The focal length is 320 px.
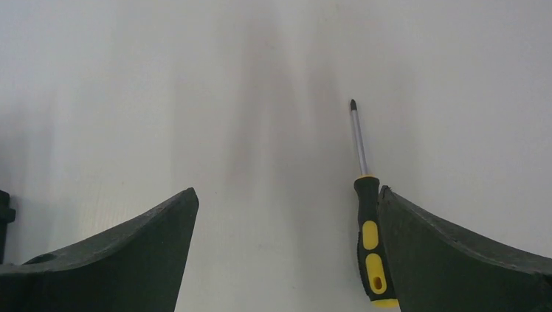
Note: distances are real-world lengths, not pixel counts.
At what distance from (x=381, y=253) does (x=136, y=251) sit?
0.449 ft

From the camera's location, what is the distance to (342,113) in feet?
0.843

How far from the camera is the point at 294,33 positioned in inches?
11.95

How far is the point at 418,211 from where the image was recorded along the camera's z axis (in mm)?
110

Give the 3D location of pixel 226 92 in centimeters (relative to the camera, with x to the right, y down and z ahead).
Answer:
(-4.3, -5.6, 28.3)

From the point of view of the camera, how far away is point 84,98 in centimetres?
30.1

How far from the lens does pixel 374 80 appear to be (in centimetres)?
26.7

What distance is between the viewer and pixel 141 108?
28.7 centimetres

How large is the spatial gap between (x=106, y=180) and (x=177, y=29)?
0.544 feet

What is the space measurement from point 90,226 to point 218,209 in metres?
0.099

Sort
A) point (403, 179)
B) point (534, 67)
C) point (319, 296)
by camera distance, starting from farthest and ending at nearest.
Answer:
point (534, 67)
point (403, 179)
point (319, 296)

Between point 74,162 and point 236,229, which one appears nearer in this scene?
point 236,229

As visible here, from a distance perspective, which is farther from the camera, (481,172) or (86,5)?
(86,5)

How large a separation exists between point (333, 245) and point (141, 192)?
0.496ft

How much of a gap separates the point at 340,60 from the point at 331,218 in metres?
0.144

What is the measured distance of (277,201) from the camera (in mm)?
231

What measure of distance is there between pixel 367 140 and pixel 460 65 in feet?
0.364

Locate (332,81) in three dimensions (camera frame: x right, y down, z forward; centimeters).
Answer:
(4.9, -6.4, 27.2)

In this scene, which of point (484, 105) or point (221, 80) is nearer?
point (484, 105)

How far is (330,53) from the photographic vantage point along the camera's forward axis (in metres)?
0.287

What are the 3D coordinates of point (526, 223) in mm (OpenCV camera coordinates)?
(166, 45, 201)

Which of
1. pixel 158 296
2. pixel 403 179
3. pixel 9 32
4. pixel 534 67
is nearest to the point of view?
pixel 158 296

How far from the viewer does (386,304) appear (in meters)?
0.175
